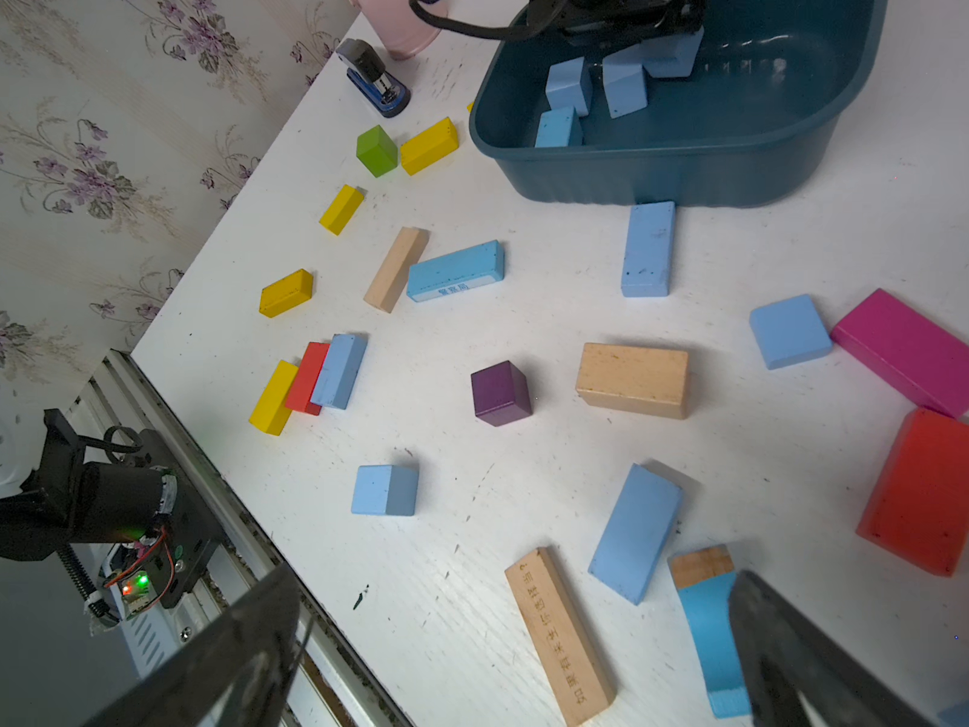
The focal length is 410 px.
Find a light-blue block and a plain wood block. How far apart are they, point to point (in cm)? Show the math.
Light-blue block: pixel (640, 526), depth ≈ 21.6 cm
Plain wood block: pixel (583, 692), depth ≈ 20.2 cm
Gap in the image plane ≈ 7.9 cm
Depth gap = 21.6 − 20.2 = 1.4 cm
Straight-line distance = √(gap in the image plane² + depth gap²) = √(7.9² + 1.4²) = 8.0 cm
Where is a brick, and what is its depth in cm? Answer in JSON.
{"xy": [910, 352], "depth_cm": 19.4}
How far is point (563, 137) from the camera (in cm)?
31.5
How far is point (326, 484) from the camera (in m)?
0.332
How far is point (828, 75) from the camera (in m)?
0.272
